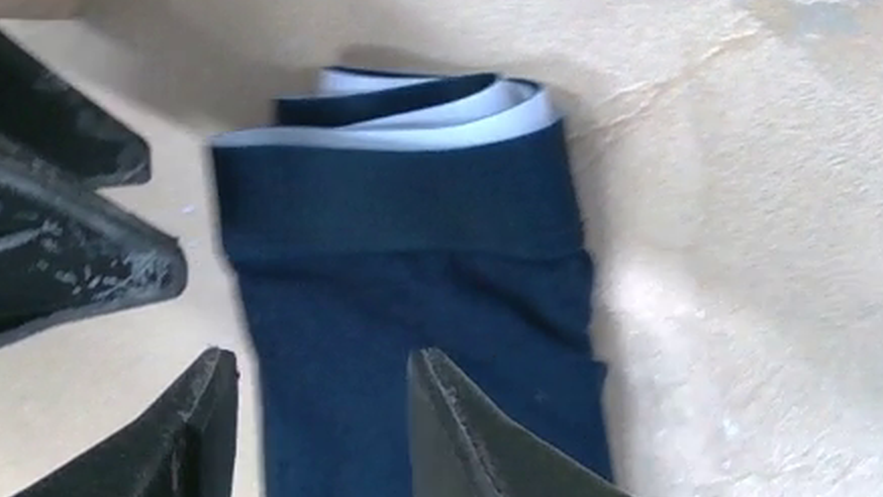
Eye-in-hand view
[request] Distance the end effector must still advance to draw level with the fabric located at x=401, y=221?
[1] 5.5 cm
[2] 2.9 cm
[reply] [1]
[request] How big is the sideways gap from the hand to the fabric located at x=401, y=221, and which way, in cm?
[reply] 1.8 cm right
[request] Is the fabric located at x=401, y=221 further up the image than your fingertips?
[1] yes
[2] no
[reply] [1]
